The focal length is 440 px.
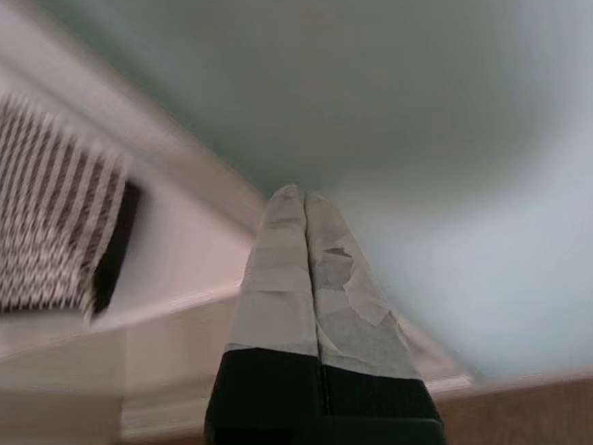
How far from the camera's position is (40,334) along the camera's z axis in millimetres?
552

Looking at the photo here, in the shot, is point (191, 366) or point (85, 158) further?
point (191, 366)

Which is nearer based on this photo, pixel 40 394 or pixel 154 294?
pixel 154 294

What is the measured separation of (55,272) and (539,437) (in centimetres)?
80.0

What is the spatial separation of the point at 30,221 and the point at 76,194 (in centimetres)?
6.2

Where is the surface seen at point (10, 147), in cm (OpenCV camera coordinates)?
(-35.6, -9.4, 52.2)

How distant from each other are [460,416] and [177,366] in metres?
0.59

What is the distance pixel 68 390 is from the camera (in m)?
0.89

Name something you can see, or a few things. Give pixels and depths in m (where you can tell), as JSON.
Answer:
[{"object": "door", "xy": [502, 153]}, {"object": "cushion", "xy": [23, 235], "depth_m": 0.463}]

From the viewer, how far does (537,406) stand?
2.584 ft

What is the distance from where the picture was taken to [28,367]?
817 millimetres

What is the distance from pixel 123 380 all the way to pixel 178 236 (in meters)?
0.70

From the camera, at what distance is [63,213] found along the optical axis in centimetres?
44.9

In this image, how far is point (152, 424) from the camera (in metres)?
0.97

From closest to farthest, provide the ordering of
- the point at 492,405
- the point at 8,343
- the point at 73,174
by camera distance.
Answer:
the point at 73,174 < the point at 8,343 < the point at 492,405

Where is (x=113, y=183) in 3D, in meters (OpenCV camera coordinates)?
(-0.205, -0.044, 0.480)

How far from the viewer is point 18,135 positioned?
1.727 ft

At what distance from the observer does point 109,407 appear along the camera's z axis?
993 mm
